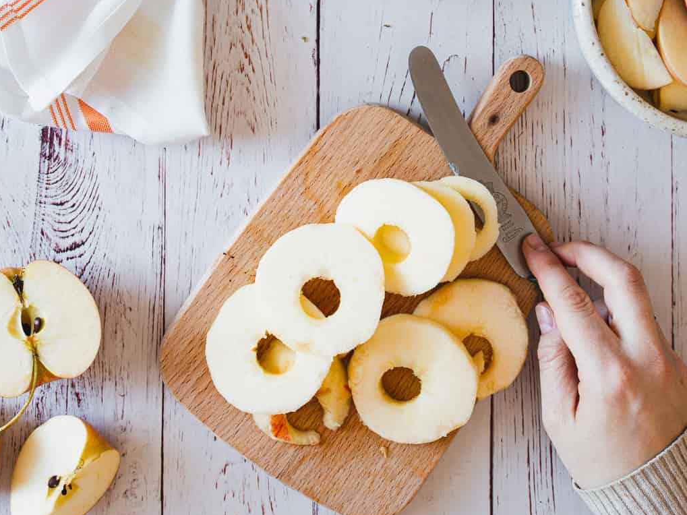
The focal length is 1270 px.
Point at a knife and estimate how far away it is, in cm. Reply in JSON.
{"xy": [468, 154], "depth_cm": 69.0}
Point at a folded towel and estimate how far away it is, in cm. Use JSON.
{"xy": [94, 17], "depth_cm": 67.1}
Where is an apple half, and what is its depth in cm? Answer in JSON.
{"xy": [27, 329], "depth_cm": 69.6}
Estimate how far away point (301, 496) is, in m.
0.712
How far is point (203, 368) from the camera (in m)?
0.700
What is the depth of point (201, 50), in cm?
68.7
